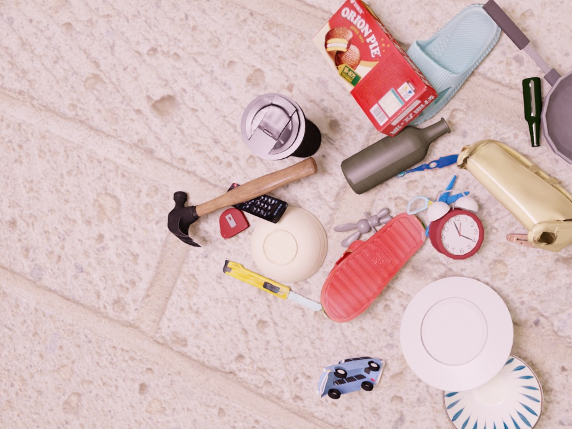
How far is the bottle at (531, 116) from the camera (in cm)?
102.4
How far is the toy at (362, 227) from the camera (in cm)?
107.9
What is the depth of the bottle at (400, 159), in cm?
104.1
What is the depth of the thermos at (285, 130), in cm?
99.2
